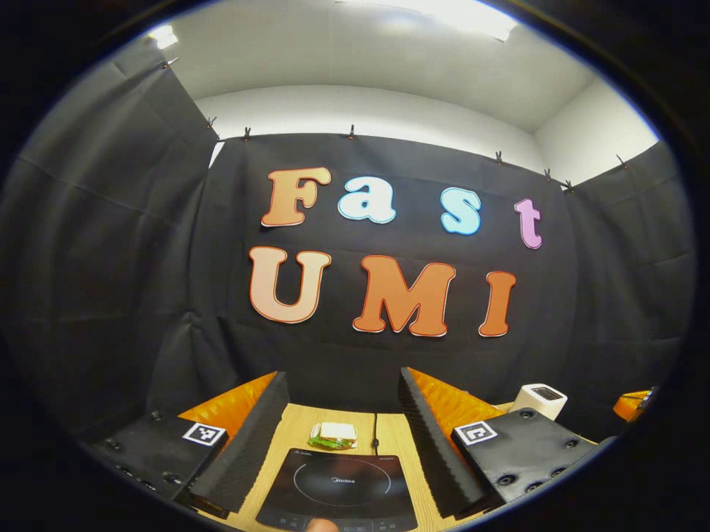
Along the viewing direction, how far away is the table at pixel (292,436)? Roughly 497 mm from the viewpoint.
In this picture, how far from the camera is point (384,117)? Somewhere near 1102 mm.
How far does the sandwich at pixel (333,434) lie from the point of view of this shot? Close to 506 mm.
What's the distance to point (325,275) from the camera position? The depth is 786 mm.
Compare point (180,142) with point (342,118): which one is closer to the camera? That would be point (180,142).
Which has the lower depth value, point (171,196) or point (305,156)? point (171,196)
